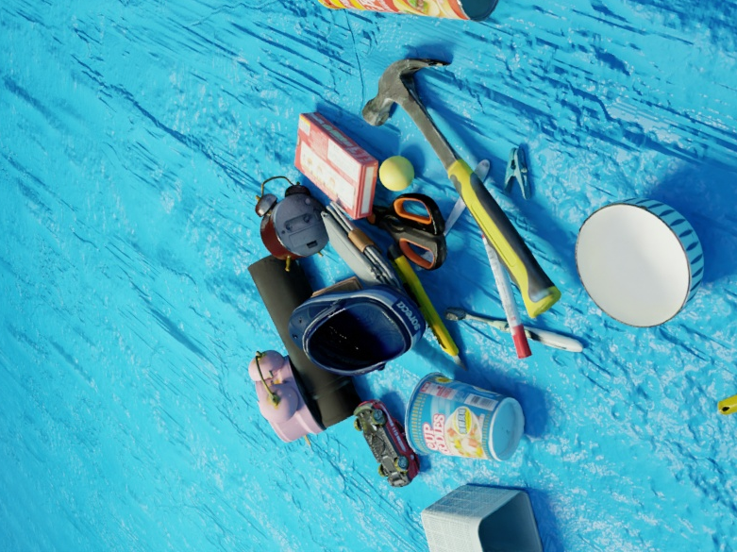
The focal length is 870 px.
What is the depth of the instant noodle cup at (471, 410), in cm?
99.2
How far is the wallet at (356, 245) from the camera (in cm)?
105.6
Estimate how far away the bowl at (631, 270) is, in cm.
78.6
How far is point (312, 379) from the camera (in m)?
1.16
